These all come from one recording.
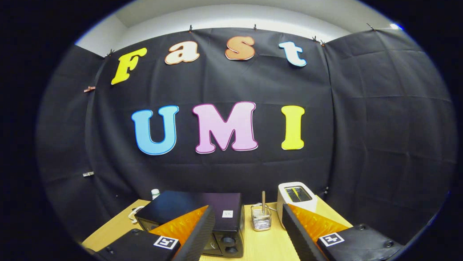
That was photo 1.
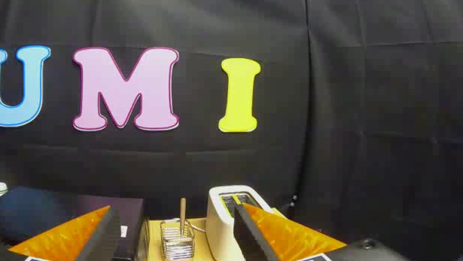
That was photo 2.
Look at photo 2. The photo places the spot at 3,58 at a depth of 54.8 cm.
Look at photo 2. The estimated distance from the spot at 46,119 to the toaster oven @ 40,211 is 46.3 cm.
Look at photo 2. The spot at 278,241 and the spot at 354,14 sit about 110.1 cm from each other.
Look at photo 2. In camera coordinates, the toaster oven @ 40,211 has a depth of 34.7 cm.
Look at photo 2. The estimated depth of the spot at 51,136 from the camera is 67.3 cm.
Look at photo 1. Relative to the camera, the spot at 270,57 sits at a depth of 94.1 cm.
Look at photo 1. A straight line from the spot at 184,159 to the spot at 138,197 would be 55.3 cm long.
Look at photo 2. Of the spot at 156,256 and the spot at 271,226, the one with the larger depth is the spot at 156,256.
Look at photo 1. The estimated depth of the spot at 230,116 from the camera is 90.0 cm.
